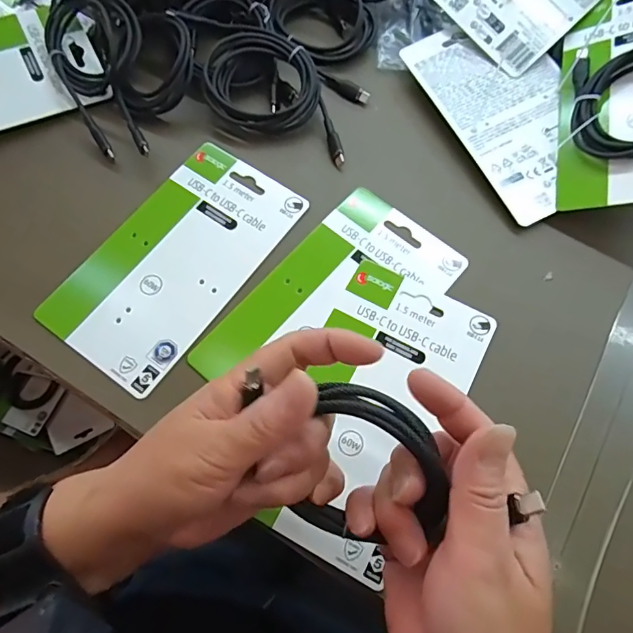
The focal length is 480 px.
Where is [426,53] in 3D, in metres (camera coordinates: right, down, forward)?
(0.089, -0.212, 0.385)

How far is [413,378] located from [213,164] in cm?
23.8

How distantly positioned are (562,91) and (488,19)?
3.18 inches

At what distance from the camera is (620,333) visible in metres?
0.314

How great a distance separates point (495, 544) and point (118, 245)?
0.293 m

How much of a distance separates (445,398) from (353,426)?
0.090 meters

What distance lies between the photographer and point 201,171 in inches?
14.13

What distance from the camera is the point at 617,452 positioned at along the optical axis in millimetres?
287

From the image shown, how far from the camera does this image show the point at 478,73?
37.4 centimetres

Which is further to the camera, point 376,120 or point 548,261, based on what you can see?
point 376,120

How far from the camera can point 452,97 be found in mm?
371

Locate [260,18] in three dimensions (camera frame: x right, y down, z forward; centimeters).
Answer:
(-4.5, -23.8, 38.1)

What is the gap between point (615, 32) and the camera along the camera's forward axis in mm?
351

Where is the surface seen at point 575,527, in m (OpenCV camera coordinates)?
(0.147, 0.120, 0.271)

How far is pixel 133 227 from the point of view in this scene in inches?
13.47

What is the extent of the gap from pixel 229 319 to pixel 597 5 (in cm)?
36.5

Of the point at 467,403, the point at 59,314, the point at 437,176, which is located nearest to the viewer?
the point at 467,403

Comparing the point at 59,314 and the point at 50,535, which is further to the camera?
the point at 59,314

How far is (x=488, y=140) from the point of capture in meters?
0.357

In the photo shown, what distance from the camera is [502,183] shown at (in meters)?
0.347

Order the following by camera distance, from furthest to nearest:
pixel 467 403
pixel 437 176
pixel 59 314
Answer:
pixel 437 176
pixel 59 314
pixel 467 403

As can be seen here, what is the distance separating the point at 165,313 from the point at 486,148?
262 mm

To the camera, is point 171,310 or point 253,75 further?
point 253,75
